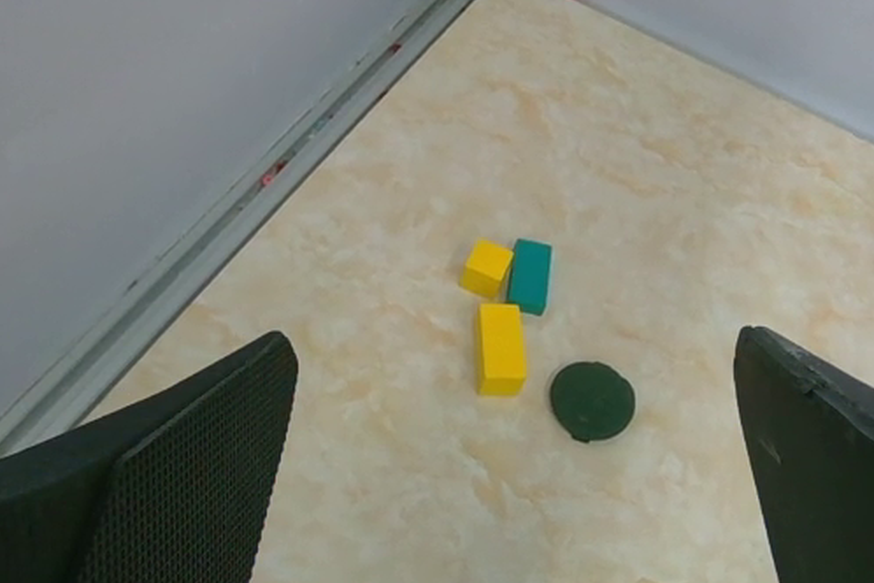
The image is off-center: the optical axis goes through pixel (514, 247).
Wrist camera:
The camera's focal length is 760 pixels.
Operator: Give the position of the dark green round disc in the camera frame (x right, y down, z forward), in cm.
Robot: (4.8, 9.2, 46.4)
